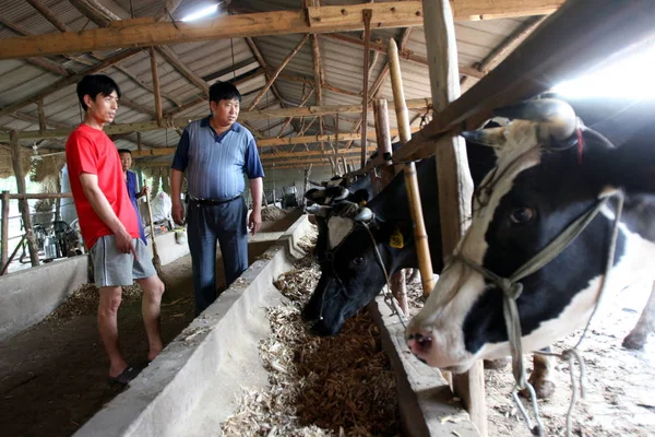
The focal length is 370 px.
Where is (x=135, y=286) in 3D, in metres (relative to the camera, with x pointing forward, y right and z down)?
(4.81, -2.52, 0.90)

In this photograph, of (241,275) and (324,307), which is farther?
(241,275)

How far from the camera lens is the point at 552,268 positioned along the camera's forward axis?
3.11 feet

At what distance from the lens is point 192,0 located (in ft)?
23.3

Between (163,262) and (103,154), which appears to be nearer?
(103,154)

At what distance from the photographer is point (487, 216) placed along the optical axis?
3.33ft

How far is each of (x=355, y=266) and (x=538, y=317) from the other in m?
1.46

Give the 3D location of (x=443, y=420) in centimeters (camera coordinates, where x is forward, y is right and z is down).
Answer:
(138, 44, 76)

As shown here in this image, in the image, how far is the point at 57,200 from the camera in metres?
9.23

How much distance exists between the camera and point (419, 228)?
214 cm

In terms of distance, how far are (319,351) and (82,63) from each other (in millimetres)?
8157

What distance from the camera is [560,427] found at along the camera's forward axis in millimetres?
1858

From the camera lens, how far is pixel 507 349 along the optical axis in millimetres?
1001

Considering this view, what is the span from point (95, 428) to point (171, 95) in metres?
11.3

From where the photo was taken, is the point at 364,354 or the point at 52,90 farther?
the point at 52,90

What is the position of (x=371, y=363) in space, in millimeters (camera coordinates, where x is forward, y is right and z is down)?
(2336, 282, 923)

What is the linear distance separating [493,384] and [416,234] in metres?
1.06

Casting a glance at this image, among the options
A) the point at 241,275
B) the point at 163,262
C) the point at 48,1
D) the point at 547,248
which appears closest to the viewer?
the point at 547,248

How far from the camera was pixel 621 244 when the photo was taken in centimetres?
95

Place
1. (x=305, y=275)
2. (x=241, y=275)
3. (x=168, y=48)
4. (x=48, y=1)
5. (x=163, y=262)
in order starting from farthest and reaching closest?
1. (x=168, y=48)
2. (x=163, y=262)
3. (x=48, y=1)
4. (x=305, y=275)
5. (x=241, y=275)

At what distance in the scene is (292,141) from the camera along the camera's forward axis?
11.5m

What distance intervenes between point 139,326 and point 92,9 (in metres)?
4.75

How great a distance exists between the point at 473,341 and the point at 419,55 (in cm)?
745
